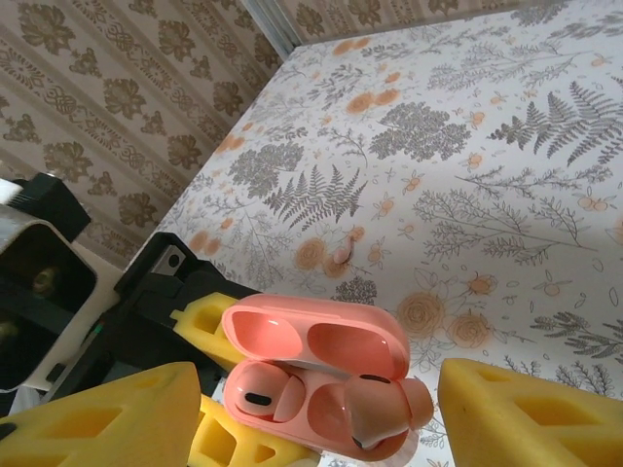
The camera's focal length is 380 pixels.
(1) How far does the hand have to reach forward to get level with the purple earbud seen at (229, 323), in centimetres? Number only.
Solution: not in this picture
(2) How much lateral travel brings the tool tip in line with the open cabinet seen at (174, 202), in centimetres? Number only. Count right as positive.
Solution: not visible
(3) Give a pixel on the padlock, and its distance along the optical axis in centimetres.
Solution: no padlock in view
